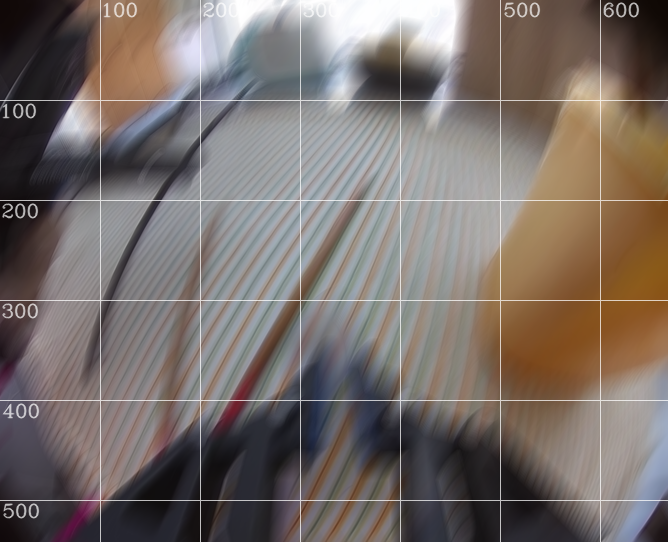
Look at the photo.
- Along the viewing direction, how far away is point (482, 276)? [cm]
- 15.5cm
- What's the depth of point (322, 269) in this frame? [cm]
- 16.0cm
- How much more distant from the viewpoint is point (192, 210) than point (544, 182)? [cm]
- 11.5cm
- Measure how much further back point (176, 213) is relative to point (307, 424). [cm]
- 12.2cm
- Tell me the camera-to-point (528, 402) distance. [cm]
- 11.2cm
